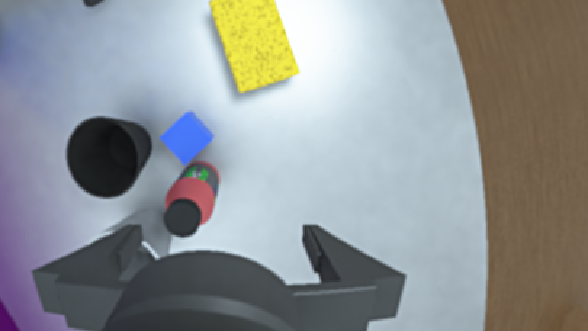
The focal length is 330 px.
the sponge at (254, 38) range from camera ... 32 centimetres
the surface at (254, 132)–the sponge at (254, 38) distance ... 11 centimetres
which nearer the bottle at (192, 199) vs the block at (188, 137) ... The bottle
less depth (the surface at (247, 158) vs the surface at (490, 174)) ... The surface at (247, 158)
distance camera to the surface at (22, 34) ... 30 centimetres
lens-to-surface at (254, 132) distance ... 38 centimetres
distance from camera to the cup at (108, 156) ... 34 centimetres
the bottle at (192, 199) → the cup at (108, 156) length ... 16 centimetres
